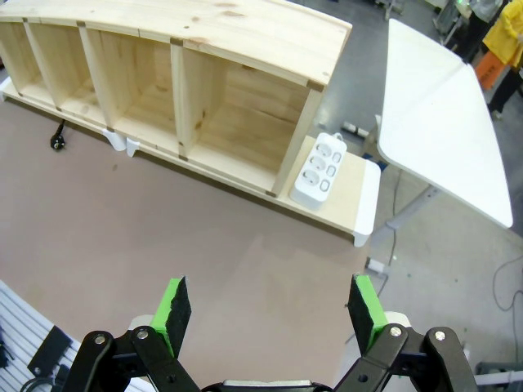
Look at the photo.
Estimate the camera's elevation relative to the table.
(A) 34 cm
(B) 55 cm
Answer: (B) 55 cm
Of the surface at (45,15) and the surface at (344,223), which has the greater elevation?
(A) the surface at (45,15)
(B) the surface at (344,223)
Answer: (A) the surface at (45,15)
